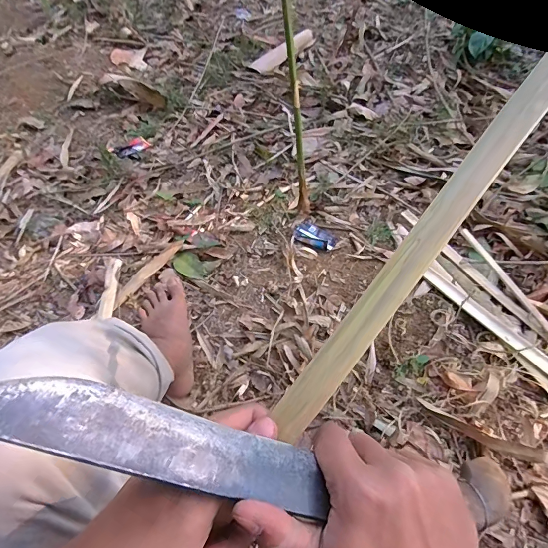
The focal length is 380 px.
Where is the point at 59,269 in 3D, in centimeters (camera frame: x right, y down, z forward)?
(-50.2, -1.1, 88.7)

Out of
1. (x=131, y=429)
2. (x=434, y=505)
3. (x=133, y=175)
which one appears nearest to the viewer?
(x=131, y=429)

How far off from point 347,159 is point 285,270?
1.508 ft

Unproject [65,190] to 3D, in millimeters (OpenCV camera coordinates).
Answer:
(-591, -236, 1074)

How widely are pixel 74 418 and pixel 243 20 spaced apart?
1944mm

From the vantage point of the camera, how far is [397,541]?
192mm

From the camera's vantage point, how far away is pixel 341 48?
1483 millimetres

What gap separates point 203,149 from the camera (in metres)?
1.169

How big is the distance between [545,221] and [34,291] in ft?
3.915

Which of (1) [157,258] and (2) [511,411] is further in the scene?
(1) [157,258]

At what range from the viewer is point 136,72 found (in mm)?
1440

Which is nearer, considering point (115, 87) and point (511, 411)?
point (511, 411)

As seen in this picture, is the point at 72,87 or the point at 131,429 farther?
the point at 72,87

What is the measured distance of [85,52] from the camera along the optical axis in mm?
1570

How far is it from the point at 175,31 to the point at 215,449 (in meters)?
1.923

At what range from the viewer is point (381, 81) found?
129.8cm

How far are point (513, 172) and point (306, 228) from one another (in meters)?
0.592

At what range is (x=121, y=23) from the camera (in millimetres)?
1712

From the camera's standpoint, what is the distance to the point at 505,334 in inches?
27.79

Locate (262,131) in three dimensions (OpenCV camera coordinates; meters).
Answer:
(-0.037, -0.452, 1.200)

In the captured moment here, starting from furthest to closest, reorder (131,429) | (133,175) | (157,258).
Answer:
(133,175), (157,258), (131,429)

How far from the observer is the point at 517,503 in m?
0.572

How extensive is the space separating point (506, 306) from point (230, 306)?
0.560m
